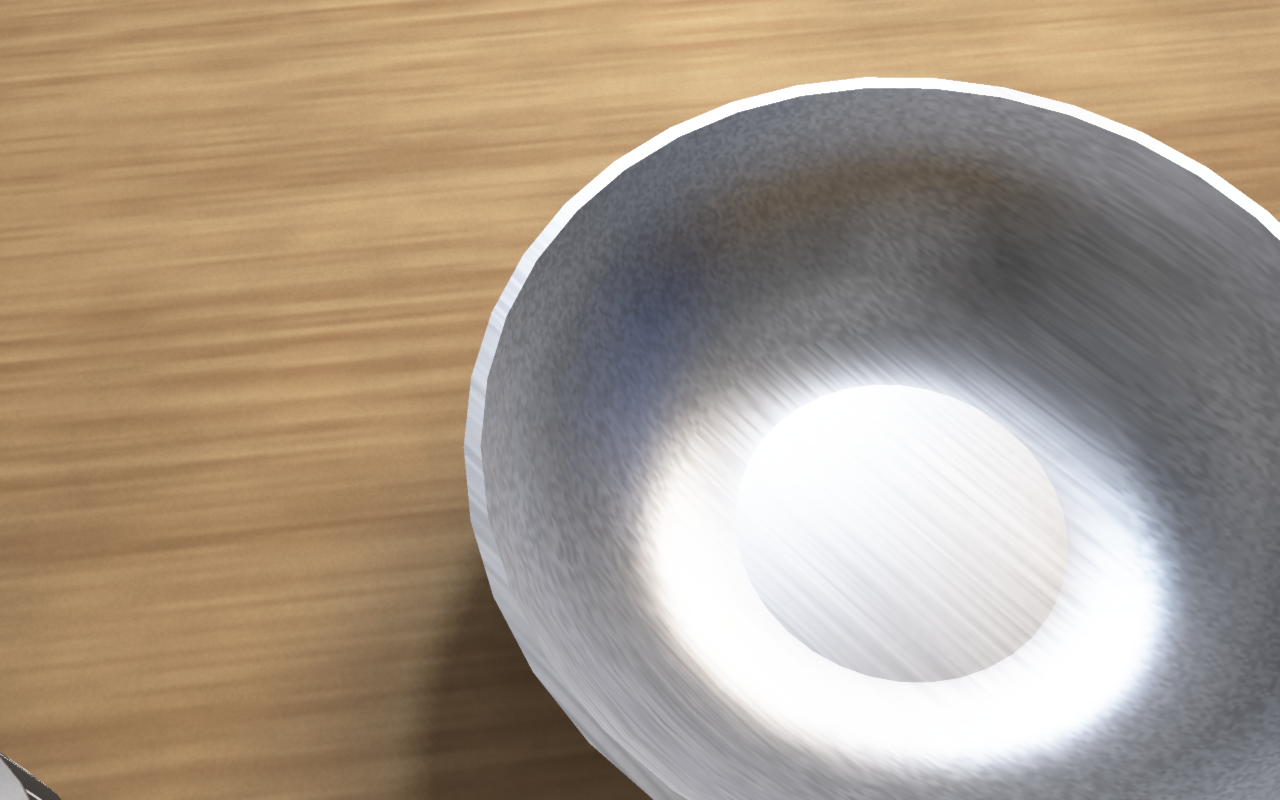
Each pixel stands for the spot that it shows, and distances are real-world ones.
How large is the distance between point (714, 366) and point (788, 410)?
0.019 meters

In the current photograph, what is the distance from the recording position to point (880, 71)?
1.125ft

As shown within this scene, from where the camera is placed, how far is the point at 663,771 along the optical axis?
21.1 centimetres

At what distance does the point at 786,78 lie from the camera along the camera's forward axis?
0.342m

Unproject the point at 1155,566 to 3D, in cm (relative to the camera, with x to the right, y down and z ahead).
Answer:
(10.3, 3.3, 25.9)

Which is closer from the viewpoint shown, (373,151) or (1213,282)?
(1213,282)

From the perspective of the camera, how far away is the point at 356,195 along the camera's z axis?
1.057 feet

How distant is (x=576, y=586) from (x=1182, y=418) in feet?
0.428

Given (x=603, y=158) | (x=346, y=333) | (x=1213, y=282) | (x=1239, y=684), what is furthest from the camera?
(x=603, y=158)

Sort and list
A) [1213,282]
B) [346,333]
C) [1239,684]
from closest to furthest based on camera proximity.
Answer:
1. [1239,684]
2. [1213,282]
3. [346,333]

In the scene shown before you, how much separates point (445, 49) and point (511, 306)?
131 mm

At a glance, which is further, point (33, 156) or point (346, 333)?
point (33, 156)

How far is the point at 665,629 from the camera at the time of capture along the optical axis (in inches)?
9.85

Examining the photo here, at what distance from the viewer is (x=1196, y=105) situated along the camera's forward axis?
1.100 feet

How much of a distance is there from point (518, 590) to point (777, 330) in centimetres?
9.8

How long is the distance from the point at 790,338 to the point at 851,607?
2.52 inches

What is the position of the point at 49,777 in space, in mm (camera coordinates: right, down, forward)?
(-112, 72, 247)

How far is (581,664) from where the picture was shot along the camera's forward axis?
0.226m

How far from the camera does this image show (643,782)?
0.199m

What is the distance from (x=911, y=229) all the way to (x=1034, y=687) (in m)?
0.103

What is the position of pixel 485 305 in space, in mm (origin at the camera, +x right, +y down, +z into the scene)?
(-36, -22, 304)

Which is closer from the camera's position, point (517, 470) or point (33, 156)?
point (517, 470)

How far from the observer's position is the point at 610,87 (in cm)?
34.1
